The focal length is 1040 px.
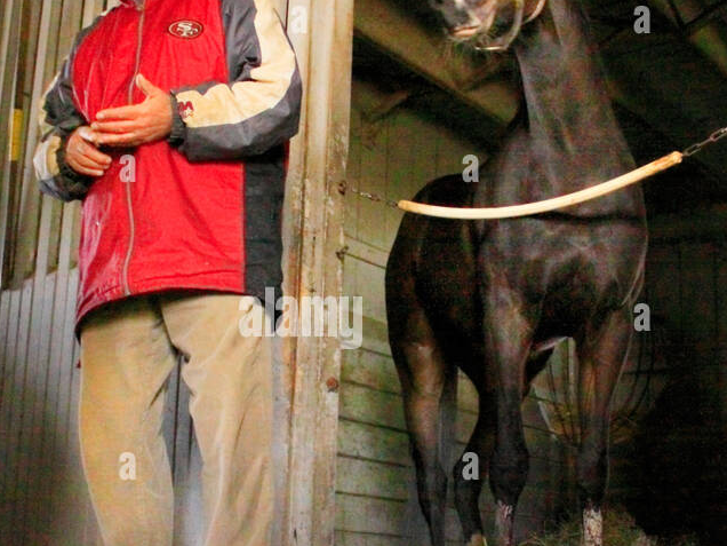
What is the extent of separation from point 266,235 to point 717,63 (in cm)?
450

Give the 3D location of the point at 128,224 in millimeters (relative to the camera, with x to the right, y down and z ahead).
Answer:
(-542, -110, 2380)

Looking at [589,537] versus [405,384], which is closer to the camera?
[589,537]

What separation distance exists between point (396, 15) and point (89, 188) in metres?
3.32

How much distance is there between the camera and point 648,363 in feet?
24.3

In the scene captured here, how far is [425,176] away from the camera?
6567 millimetres

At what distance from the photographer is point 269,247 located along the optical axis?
2.39m

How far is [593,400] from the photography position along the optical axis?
3070 millimetres

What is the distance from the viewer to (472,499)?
3923 mm

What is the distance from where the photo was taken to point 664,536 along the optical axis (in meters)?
6.19

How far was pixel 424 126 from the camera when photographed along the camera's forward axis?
259 inches

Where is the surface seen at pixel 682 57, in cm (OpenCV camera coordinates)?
(189, -126, 644)

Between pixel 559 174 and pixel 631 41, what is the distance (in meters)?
3.46

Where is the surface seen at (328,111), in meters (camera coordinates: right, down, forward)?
(-0.11, -0.51, 3.34)

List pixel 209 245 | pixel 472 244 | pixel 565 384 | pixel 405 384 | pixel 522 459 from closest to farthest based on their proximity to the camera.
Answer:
pixel 209 245 < pixel 522 459 < pixel 472 244 < pixel 405 384 < pixel 565 384

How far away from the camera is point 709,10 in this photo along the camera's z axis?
18.4 feet

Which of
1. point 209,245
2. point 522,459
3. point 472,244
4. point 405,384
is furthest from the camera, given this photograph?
point 405,384

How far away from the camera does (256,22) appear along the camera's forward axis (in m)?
2.49

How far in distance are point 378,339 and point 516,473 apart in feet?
8.93

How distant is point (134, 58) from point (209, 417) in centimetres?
93

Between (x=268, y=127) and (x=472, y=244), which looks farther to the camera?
(x=472, y=244)

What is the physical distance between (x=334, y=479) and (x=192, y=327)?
91 cm
